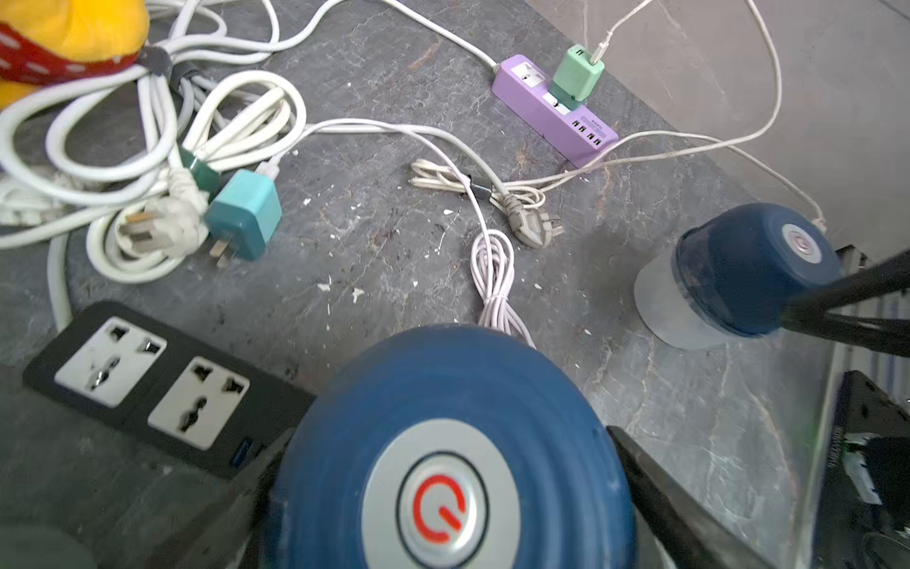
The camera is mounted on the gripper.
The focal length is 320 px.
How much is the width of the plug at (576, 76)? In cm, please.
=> 4.4 centimeters
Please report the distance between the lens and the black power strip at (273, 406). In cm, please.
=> 17.2 centimeters
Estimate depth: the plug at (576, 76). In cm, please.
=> 33.6 centimeters
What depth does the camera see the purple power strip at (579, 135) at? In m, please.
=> 0.346 meters
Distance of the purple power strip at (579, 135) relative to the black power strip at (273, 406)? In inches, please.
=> 14.1 inches
